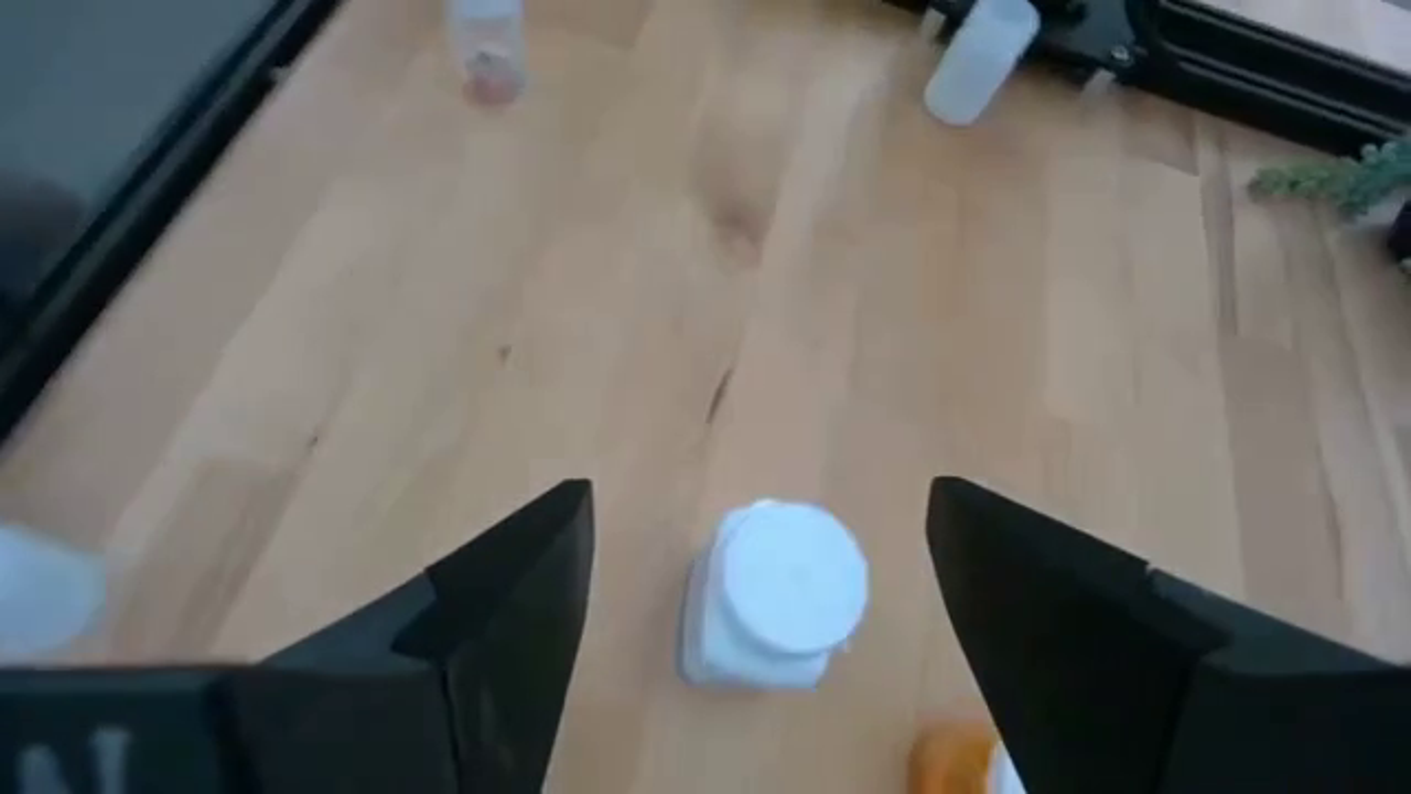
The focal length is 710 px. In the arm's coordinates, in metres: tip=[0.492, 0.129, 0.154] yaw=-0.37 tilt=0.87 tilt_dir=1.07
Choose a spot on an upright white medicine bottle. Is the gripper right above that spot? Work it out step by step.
Upright white medicine bottle: pixel (774, 596)
Spot straight below the gripper: (662, 661)
Offset right in the picture: about 0.019 m
Offset up in the picture: about 0.005 m
Picture right, in the arm's axes = (cos(yaw), sin(yaw)) = (cos(-0.37), sin(-0.37)) = (0.932, -0.362)
Picture up, in the arm's axes = (-sin(yaw), cos(yaw)) = (0.362, 0.932)
Move = offset right * picture right + offset up * picture up = 0.019 * (0.932, -0.362) + 0.005 * (0.362, 0.932) = (0.020, -0.002) m
Goal = tip + move = (0.492, 0.129) + (0.020, -0.002) = (0.512, 0.127) m
Length of the move = sqrt(0.020^2 + (-0.002)^2) = 0.02010 m
Lined up (within 0.02 m)? 0.02010 >= 0.02, so no
